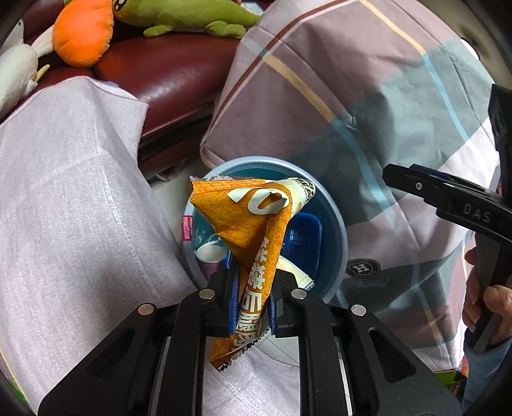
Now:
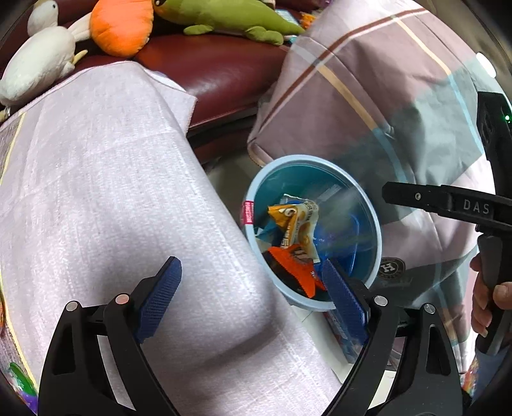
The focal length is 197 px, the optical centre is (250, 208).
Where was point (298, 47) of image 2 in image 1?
[246, 38]
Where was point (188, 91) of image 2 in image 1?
[140, 98]
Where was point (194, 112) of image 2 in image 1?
[146, 119]
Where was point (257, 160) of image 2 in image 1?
[210, 164]
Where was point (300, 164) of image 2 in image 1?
[251, 167]
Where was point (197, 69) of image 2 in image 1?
[151, 74]
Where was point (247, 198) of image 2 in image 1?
[185, 213]
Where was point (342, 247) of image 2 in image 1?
[305, 249]
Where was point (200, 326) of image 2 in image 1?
hidden
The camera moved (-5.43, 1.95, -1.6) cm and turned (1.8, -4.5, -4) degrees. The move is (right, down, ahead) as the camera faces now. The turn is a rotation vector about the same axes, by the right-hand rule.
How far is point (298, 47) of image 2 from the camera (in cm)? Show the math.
In image 1: (246, 38)
Lens distortion: too large to triangulate
Estimated depth ≈ 25.6 cm
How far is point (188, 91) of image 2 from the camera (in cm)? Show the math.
In image 1: (140, 98)
Lens distortion: too large to triangulate
Estimated depth ≈ 35.7 cm
